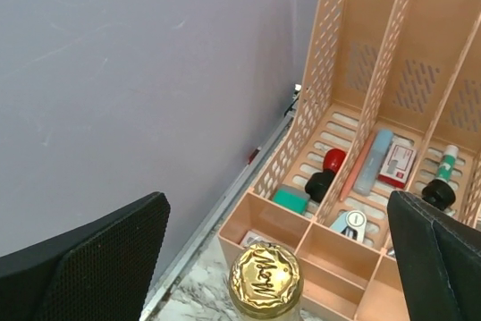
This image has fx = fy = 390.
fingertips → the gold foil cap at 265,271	2.7cm.
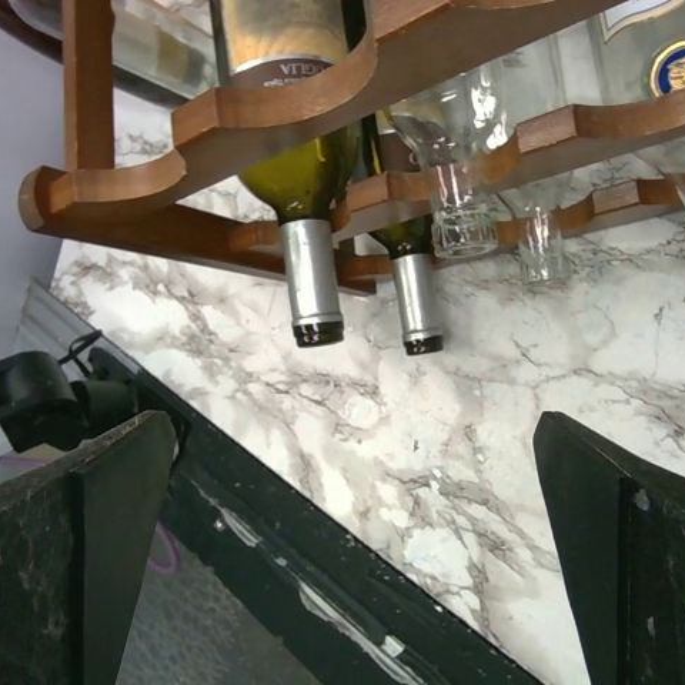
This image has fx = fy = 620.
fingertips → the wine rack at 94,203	19.7cm.
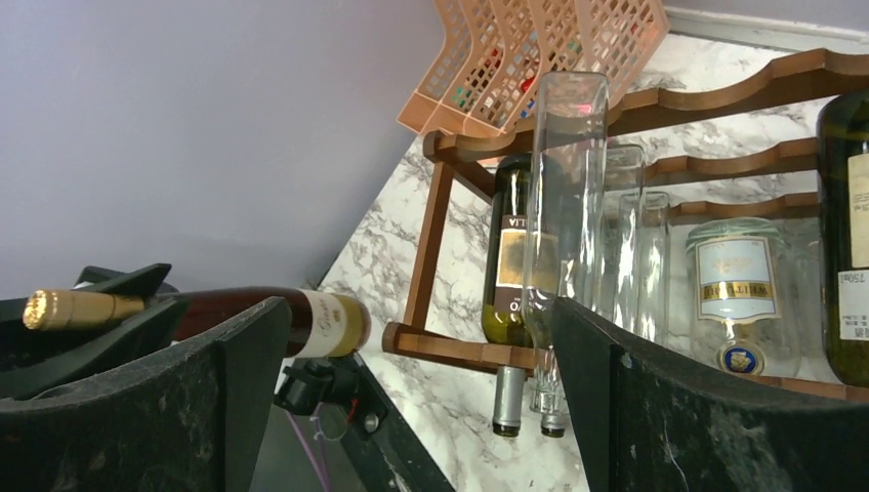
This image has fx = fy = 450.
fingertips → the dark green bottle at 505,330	30.9cm.
